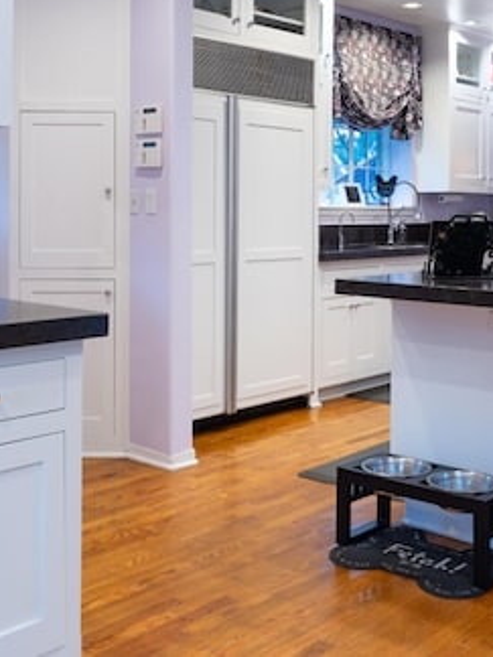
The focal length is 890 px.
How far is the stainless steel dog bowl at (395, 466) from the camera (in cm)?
306.8
